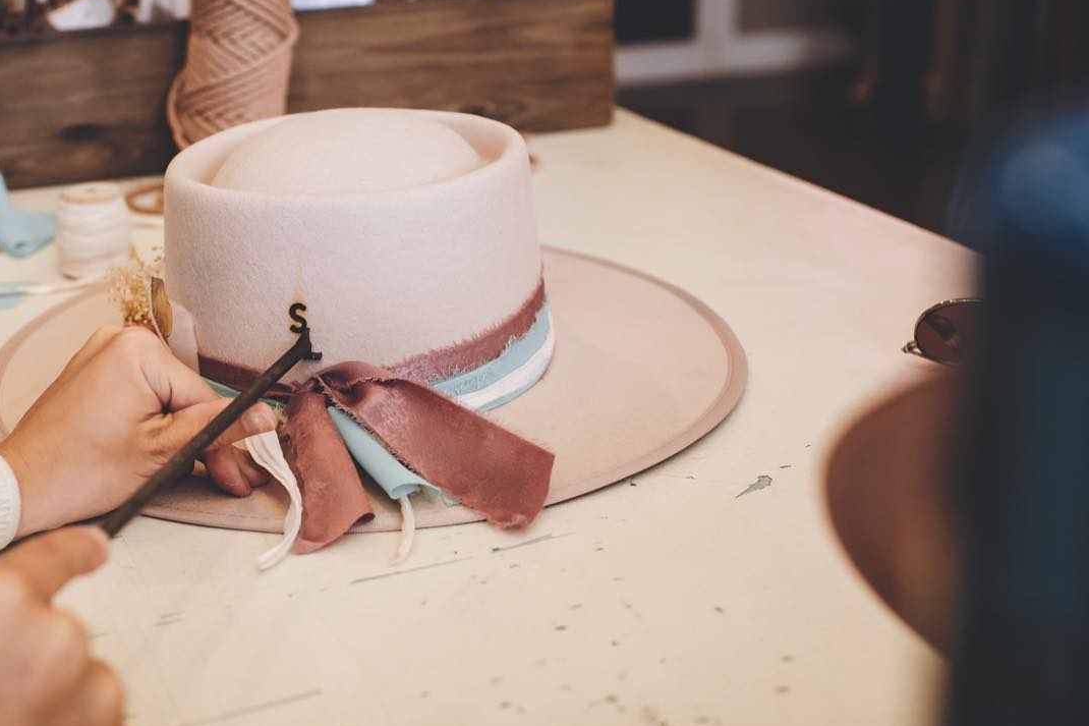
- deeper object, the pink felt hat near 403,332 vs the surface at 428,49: the surface at 428,49
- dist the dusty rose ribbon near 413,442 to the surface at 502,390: 3.2 inches
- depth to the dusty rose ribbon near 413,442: 33.7 inches
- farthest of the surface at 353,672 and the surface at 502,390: the surface at 502,390
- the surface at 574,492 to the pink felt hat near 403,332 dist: 4.4 inches
